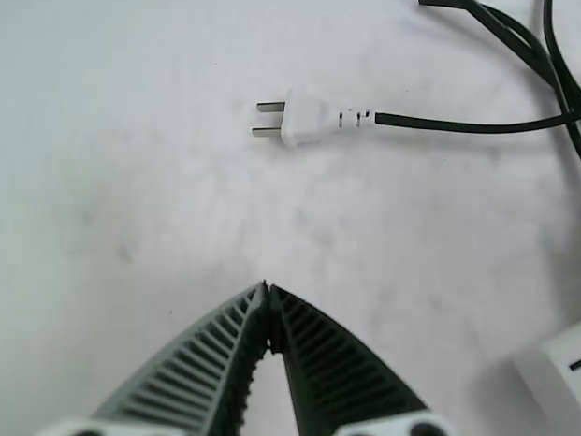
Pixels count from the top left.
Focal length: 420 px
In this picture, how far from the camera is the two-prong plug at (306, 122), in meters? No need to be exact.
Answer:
approx. 0.16 meters
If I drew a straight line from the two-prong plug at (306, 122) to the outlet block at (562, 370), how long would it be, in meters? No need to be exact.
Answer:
approx. 0.12 meters
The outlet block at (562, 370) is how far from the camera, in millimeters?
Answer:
approx. 134 millimeters
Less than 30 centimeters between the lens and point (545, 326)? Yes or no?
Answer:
yes
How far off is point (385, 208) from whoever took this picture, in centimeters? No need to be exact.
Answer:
approx. 16 centimeters
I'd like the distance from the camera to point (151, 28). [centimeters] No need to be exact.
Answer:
approx. 19 centimeters
